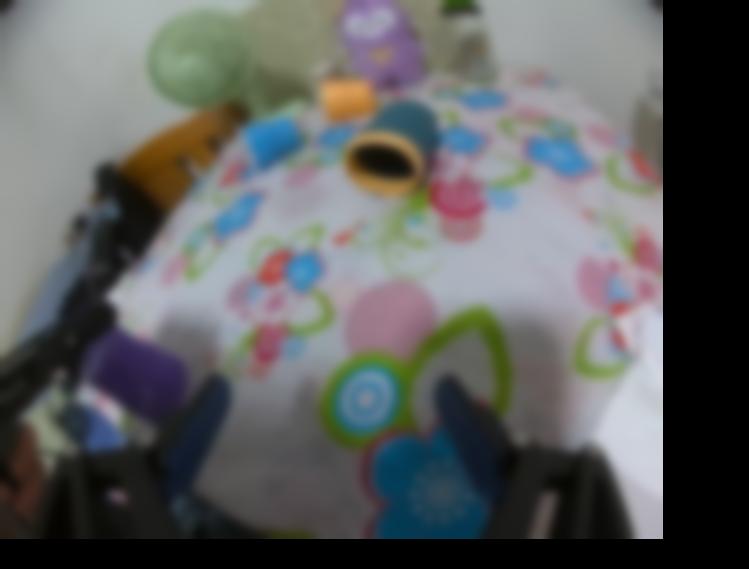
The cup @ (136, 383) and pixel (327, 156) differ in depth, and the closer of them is the cup @ (136, 383).
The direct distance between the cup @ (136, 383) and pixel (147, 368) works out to 14mm.
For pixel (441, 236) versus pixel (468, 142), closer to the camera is pixel (441, 236).
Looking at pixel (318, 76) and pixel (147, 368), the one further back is pixel (318, 76).
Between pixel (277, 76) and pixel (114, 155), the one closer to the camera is pixel (277, 76).
